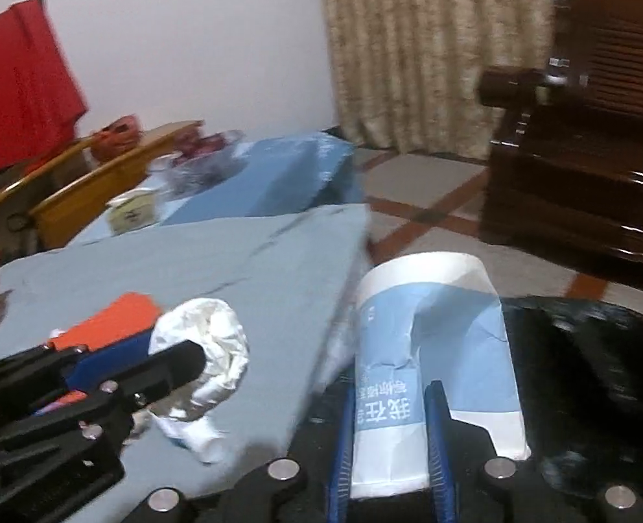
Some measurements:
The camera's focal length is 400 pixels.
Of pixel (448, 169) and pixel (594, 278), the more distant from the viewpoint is pixel (448, 169).
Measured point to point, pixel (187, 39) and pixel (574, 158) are 192.6 centimeters apart.
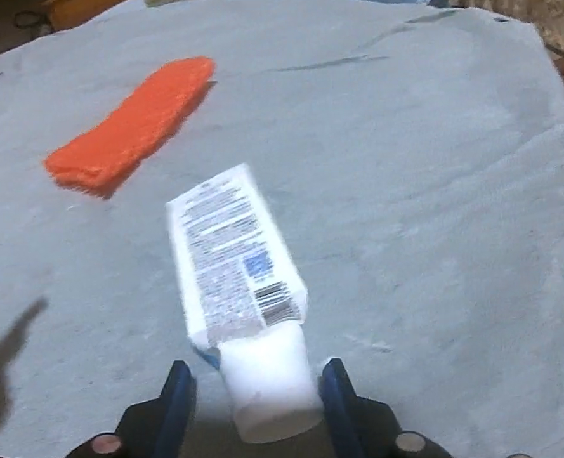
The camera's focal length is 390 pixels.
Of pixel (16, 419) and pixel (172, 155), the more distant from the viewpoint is pixel (172, 155).
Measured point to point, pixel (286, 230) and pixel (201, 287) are 4.7 centimeters apart.
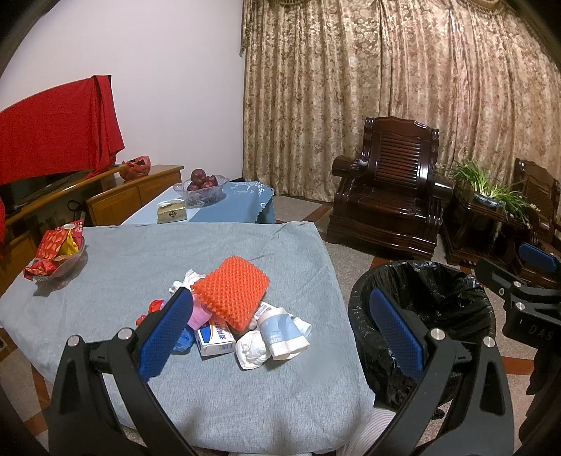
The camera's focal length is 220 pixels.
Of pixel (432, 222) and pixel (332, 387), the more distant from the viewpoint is pixel (432, 222).
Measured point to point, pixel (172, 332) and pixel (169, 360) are 29.0 centimeters apart.
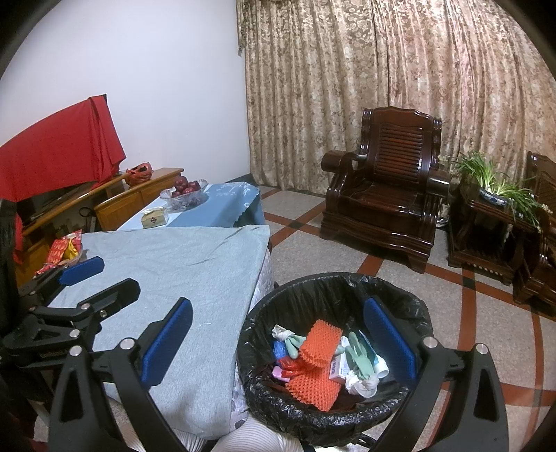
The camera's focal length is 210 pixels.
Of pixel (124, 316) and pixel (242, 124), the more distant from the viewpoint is pixel (242, 124).
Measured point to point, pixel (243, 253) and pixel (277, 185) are 217.9 centimeters apart.
